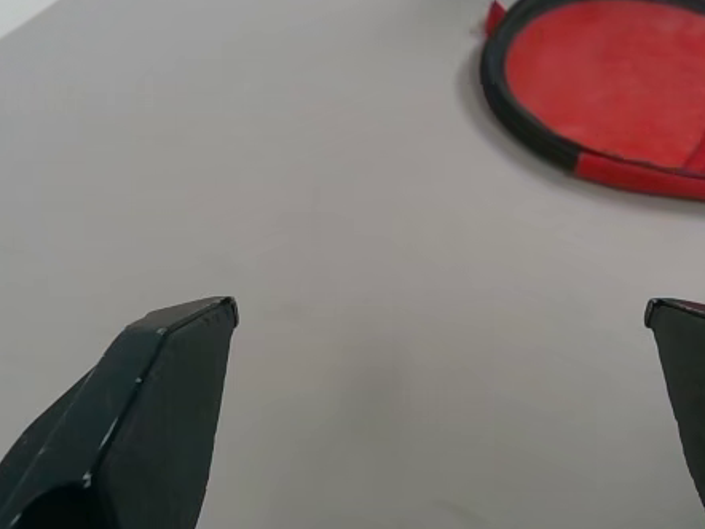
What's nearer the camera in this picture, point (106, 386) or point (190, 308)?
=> point (106, 386)
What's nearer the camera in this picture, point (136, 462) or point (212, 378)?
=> point (136, 462)
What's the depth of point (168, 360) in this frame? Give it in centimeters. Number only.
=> 7.5
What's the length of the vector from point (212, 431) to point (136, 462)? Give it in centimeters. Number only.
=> 2.6
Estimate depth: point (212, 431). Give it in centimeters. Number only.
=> 9.1
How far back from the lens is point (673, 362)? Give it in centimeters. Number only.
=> 9.3
